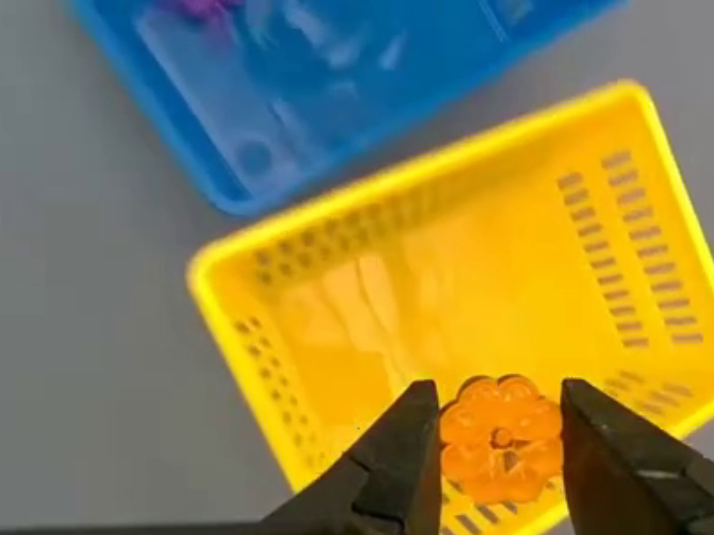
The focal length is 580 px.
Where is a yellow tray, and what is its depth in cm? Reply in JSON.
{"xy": [625, 269], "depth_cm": 22.4}
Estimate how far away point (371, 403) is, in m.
0.214
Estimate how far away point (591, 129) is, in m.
0.203
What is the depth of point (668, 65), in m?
0.261
